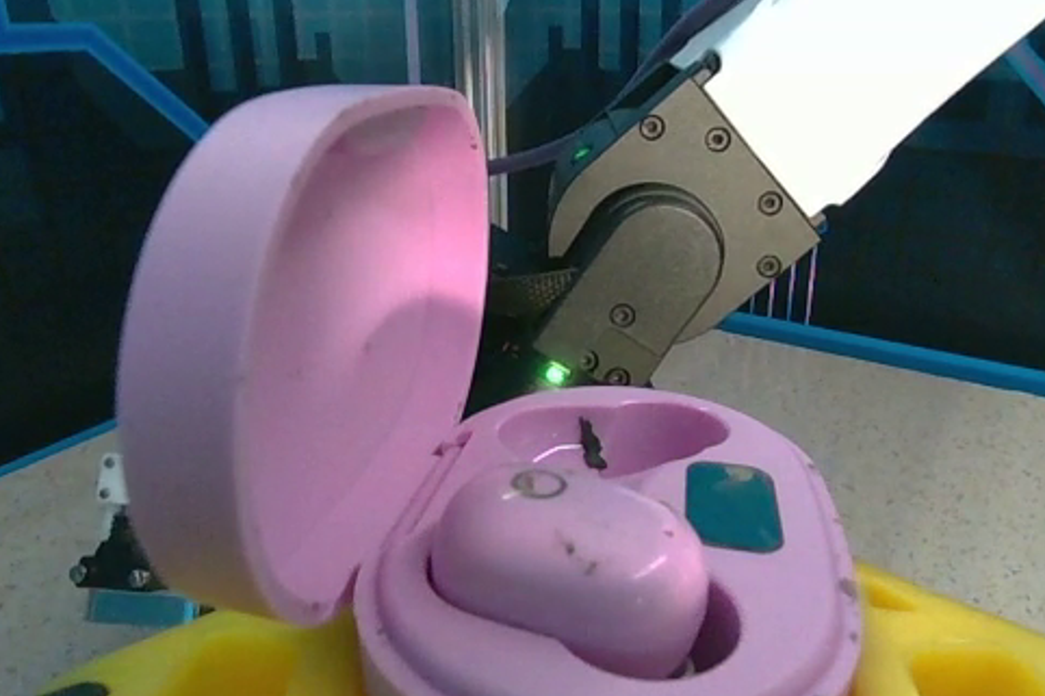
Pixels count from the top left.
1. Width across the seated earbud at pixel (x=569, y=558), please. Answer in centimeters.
approx. 1.2 centimeters
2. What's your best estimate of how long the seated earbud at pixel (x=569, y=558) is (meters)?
approx. 0.020 meters
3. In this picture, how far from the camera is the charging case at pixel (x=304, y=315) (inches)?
approx. 2.7 inches
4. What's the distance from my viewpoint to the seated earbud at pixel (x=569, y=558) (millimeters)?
approx. 57 millimeters
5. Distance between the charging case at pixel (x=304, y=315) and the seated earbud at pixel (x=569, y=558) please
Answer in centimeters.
approx. 3.0 centimeters
